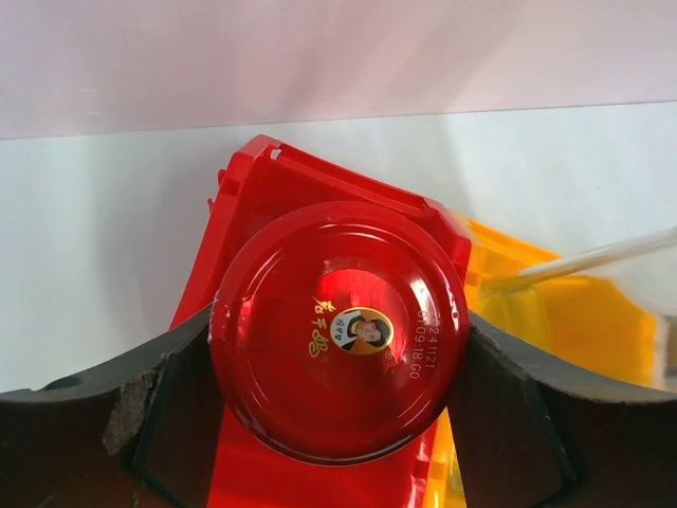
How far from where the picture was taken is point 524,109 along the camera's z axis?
0.34 meters

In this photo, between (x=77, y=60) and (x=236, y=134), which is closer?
(x=77, y=60)

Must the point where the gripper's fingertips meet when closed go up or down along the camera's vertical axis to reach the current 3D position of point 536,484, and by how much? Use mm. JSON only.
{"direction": "down", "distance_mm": 22}

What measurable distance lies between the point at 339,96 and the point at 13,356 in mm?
228

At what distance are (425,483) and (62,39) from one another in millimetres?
238

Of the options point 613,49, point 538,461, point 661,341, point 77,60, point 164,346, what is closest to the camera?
point 538,461

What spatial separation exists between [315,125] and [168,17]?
0.414 feet

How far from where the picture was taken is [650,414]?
4.5 cm

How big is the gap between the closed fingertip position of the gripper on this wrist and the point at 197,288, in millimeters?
58

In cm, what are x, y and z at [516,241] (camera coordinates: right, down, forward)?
(11.2, -1.0, 26.4)

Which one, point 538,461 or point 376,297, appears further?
point 376,297

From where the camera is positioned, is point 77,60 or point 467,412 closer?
point 467,412

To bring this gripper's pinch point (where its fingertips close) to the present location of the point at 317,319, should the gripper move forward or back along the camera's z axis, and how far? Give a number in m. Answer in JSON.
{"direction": "back", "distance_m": 0.050}

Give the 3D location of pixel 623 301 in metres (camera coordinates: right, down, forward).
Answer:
(0.165, 0.026, 0.240)

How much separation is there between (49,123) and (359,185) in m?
0.17

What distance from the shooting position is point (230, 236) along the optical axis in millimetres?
177

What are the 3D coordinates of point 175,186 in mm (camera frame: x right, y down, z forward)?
(-100, -42, 247)

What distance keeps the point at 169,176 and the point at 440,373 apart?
20.8 centimetres

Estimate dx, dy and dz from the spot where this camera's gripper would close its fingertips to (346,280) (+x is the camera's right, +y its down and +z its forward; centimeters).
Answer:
(0.3, -1.2, -4.9)

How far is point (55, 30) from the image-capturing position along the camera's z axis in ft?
0.54

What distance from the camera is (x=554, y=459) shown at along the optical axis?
0.206ft

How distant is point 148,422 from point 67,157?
216mm

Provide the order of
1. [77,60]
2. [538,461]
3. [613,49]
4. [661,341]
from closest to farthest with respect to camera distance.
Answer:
[538,461]
[77,60]
[661,341]
[613,49]

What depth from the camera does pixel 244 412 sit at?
9.8cm

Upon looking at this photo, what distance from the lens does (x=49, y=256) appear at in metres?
0.22

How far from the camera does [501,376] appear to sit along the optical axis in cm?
8.3

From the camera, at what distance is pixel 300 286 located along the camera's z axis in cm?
9.9
